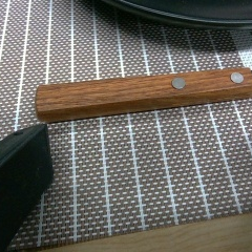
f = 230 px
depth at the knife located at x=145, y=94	10 cm
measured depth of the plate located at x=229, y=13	11 cm
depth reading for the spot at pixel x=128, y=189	9 cm
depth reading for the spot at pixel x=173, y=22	10 cm
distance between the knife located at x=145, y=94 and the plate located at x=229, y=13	6 cm
